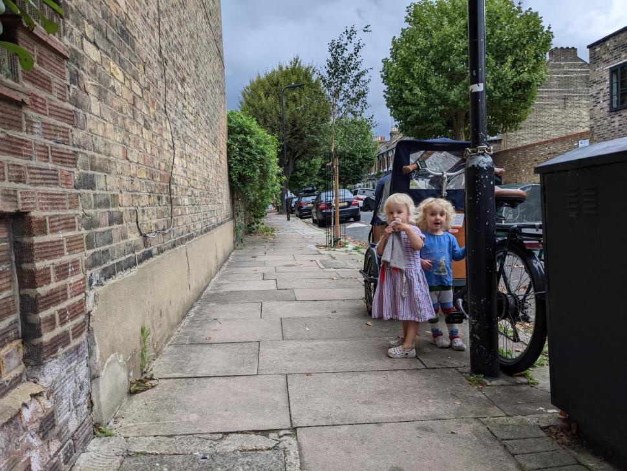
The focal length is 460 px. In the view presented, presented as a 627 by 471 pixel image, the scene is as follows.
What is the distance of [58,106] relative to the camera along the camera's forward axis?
232cm

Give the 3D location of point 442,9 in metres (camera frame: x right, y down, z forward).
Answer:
(6.66, -11.67, 23.77)

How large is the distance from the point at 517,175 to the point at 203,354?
24097 millimetres

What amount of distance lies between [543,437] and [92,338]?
2596 mm

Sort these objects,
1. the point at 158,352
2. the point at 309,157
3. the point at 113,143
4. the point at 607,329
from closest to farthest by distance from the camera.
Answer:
the point at 607,329
the point at 113,143
the point at 158,352
the point at 309,157

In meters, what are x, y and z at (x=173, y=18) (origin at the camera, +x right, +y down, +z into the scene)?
(-1.68, -2.61, 5.54)

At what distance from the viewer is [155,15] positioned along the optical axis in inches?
181

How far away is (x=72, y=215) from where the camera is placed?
2439 millimetres

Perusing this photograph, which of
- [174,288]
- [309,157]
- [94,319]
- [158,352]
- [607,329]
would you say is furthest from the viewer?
[309,157]

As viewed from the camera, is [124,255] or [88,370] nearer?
[88,370]

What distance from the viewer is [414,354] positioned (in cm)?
397

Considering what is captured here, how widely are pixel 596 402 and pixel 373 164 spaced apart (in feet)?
158

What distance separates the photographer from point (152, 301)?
3.86m

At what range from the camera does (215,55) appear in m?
10.2

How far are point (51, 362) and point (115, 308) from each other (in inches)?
31.4

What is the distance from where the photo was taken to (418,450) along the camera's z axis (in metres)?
2.49

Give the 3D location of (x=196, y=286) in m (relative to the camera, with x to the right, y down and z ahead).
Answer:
(-1.55, 0.68, 6.07)

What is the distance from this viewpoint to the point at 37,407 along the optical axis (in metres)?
2.02

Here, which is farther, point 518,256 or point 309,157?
point 309,157

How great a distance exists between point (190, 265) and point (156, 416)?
2940 millimetres

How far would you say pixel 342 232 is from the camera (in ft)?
58.0

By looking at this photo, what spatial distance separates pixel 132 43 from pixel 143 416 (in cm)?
284
